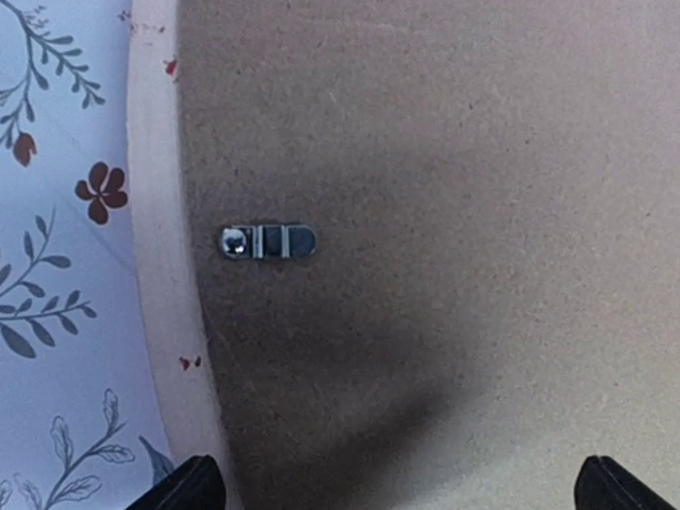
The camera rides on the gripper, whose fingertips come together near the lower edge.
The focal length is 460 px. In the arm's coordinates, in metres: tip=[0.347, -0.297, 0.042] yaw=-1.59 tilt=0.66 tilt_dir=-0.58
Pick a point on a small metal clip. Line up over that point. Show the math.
Small metal clip: at (244, 241)
Where the gripper would land: (358, 446)
Error right in the image ~ -0.031 m
Error up in the image ~ 0.058 m
Image right, in the arm's axes = (cos(yaw), sin(yaw)) = (cos(-1.59), sin(-1.59)) = (-0.019, -1.000)
Image up, in the arm's axes = (-sin(yaw), cos(yaw)) = (1.000, -0.019)
Move = error right * image right + error up * image up = -0.031 * (-0.019, -1.000) + 0.058 * (1.000, -0.019) = (0.059, 0.030) m
Target = tip + move = (0.347, -0.297) + (0.059, 0.030) = (0.406, -0.267) m
Length of the move = sqrt(0.059**2 + 0.030**2) = 0.066 m
Lined up already (within 0.02 m)? 0.066 >= 0.02, so no
